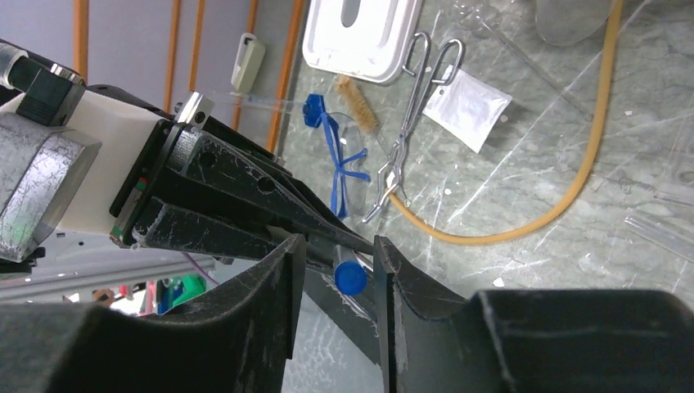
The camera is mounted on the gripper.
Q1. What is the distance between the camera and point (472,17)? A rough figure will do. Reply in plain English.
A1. Its depth is about 36 centimeters.

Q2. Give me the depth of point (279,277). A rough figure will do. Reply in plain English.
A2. It's roughly 10 centimeters from the lens.

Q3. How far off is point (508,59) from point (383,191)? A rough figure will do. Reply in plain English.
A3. Close to 21 centimeters.

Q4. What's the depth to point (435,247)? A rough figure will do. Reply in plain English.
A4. Point (435,247) sits about 40 centimeters away.

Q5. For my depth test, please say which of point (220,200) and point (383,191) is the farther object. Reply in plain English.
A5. I'd go with point (383,191).

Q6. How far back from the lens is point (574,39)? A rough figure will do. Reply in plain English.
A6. Depth: 29 centimeters.

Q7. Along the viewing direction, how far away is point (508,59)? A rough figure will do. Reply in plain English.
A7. 34 centimeters or so.

